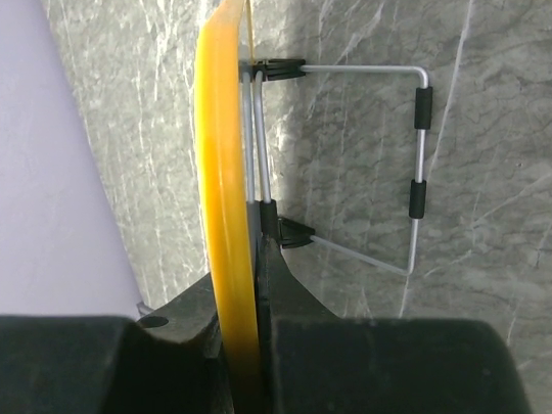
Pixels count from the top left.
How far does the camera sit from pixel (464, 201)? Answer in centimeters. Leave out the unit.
26.3
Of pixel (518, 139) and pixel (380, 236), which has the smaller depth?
pixel (518, 139)
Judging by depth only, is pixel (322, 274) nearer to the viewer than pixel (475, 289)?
nope
